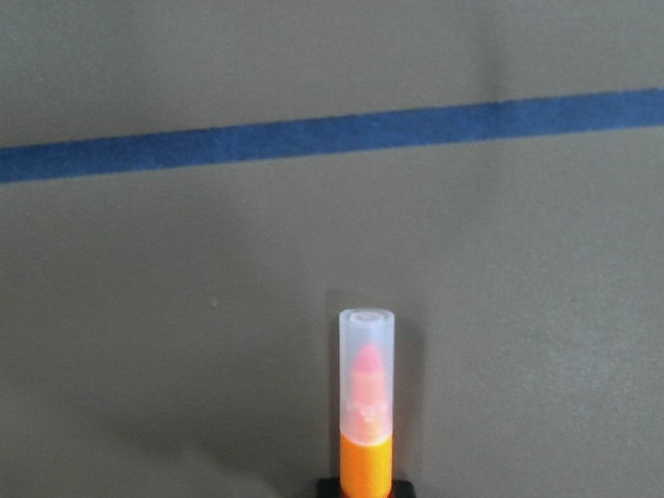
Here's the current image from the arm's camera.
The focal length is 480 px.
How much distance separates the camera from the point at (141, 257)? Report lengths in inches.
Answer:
Roughly 5.7 in.
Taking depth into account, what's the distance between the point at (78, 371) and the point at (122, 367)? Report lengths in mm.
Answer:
Roughly 14 mm.
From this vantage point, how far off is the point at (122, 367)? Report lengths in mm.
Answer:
Roughly 150 mm.
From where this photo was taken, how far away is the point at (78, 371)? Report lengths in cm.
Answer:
Roughly 15.1 cm.
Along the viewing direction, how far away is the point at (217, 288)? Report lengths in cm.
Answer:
Roughly 14.5 cm.
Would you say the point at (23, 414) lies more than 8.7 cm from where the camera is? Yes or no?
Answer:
Yes.
